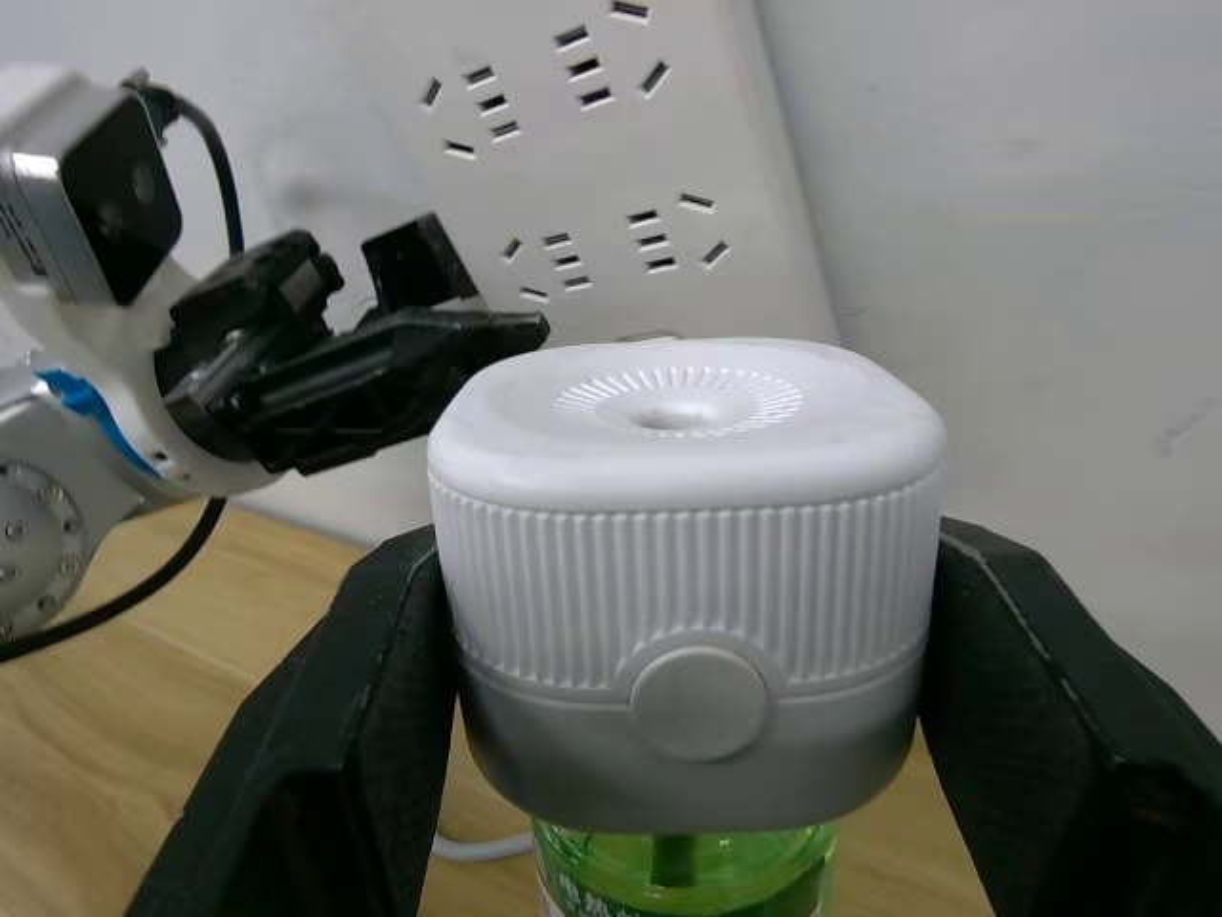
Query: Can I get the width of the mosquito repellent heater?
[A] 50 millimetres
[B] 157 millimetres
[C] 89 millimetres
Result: A
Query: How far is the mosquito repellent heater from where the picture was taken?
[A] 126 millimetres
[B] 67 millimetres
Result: B
